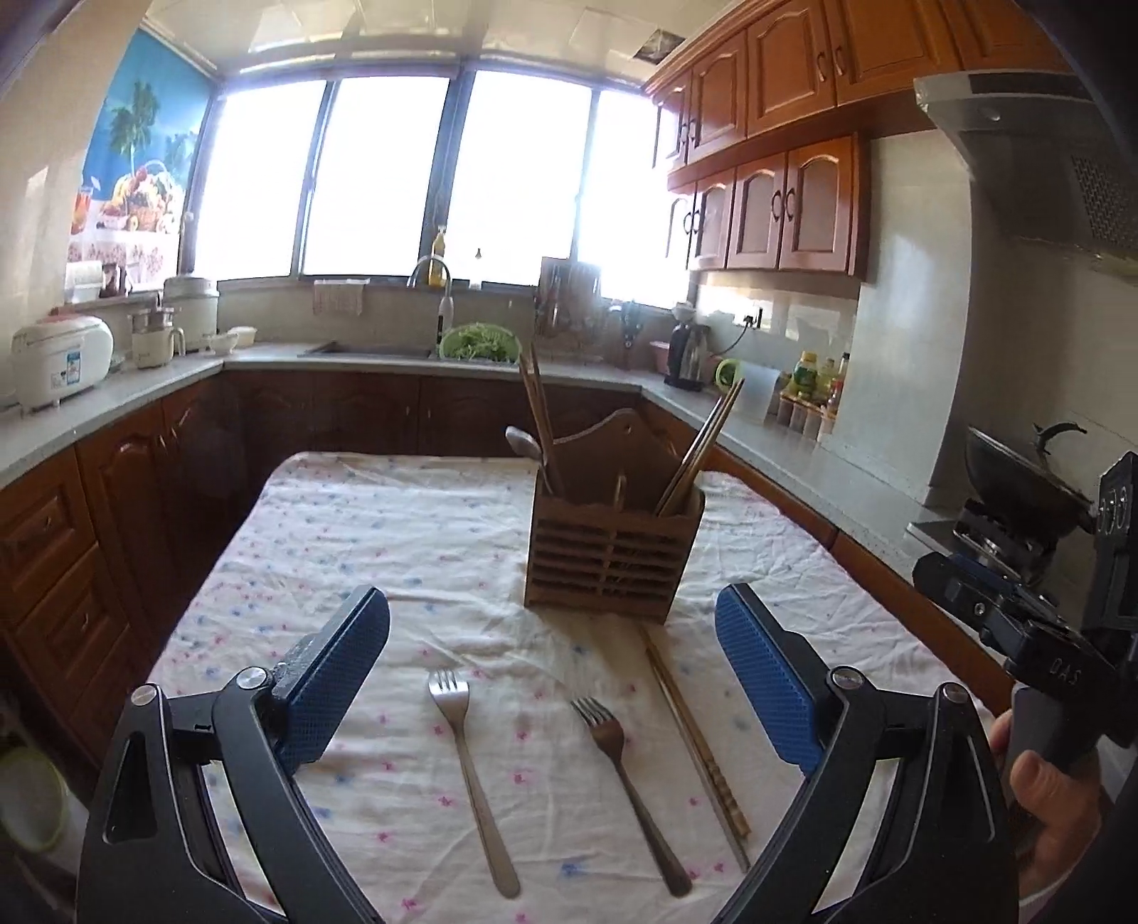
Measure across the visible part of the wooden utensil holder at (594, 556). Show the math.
True size ~ 14.3 cm
Edges: (530, 540), (689, 556)
Size in the image = sqrt((689 - 530)**2 + (556 - 540)**2) = 160 px
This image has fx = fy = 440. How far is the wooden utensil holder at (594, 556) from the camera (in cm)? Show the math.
Distance = focal length * true size / size in the image = 440 * 14.3 / 160 = 39.3 cm
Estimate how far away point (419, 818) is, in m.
0.189
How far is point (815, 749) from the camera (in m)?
0.055
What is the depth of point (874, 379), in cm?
82.2
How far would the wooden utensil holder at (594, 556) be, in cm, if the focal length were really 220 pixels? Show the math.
Distance = focal length * true size / size in the image = 220 * 14.3 / 160 = 19.7 cm
